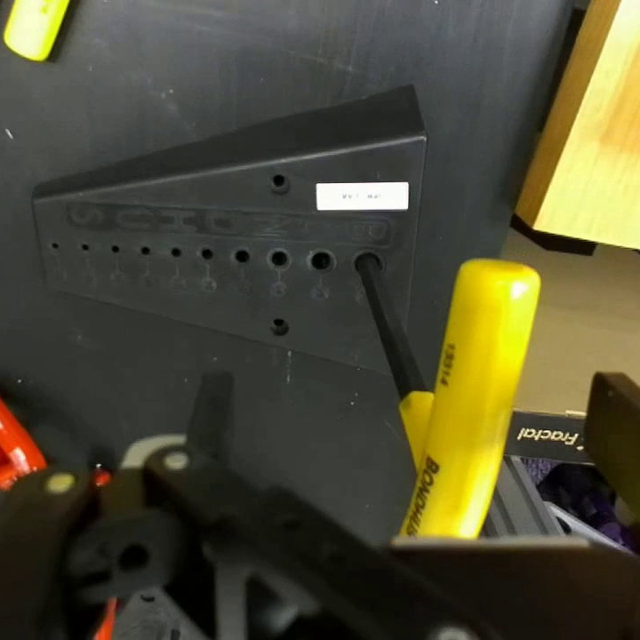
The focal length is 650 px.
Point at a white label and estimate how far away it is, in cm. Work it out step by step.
Location: (341, 196)
Edge pixels: (316, 196), (408, 196)
Size in the image = 408 - 316 = 92 px
True size: about 4.3 cm
Distance from the camera = focal length * true size / size in the image = 650 * 4.3 / 92 = 30.4 cm
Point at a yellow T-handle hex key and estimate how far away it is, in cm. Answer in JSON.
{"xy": [456, 419], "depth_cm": 16.0}
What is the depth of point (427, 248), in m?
0.37
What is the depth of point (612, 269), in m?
0.77
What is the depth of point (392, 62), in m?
0.32
